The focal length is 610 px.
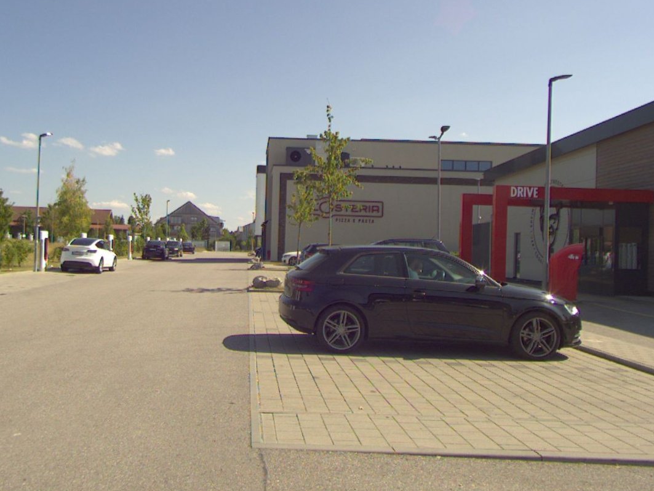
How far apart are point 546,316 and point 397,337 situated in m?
2.02

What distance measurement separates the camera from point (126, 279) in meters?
20.0

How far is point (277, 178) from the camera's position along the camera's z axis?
44.8 metres

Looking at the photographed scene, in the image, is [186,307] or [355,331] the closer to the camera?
[355,331]

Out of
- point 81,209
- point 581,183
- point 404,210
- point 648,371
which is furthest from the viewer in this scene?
point 81,209

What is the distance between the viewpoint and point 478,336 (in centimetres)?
854

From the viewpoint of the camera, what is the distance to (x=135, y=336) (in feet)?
27.6

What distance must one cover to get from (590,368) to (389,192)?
3842cm

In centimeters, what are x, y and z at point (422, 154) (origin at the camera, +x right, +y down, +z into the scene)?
(731, -692, 4984)

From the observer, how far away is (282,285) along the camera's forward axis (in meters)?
8.70

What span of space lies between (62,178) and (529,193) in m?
58.9

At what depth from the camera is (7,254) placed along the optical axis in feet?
94.3

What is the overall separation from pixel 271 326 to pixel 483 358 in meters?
3.41

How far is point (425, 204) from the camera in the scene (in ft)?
152

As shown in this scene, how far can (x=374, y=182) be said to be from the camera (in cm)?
4575

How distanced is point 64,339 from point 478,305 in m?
5.73

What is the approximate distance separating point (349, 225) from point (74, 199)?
34.7 m

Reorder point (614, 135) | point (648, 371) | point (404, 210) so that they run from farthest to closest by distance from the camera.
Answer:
point (404, 210) > point (614, 135) > point (648, 371)

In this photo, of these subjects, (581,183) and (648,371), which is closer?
(648,371)

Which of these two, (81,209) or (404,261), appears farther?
(81,209)

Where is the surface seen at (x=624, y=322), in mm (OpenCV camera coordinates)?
(5568, 1397, 12613)

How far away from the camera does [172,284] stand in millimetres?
18396

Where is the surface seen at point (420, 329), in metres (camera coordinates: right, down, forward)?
(1.20, 1.08, 8.39)
